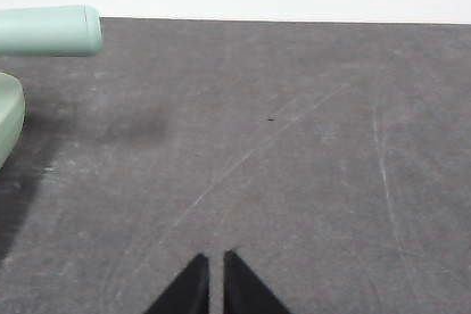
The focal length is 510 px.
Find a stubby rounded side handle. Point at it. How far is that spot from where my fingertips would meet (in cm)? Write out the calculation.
Where the fingertips would meet: at (218, 270), depth ~ 12.3 cm
Stubby rounded side handle: at (49, 30), depth ~ 31.0 cm
Ahead = object depth - fingertip depth = 31.0 - 12.3 = 18.7 cm
Right of the fingertips ~ -10.0 cm
Down from the fingertips ~ -10.0 cm
Total distance = sqrt(ahead**2 + right**2 + down**2) = sqrt(18.7**2 + (-10.0)**2 + (-10.0)**2) = 23.4 cm
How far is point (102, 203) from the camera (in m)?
0.350
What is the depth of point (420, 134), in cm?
44.8
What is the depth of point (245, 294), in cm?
9.8
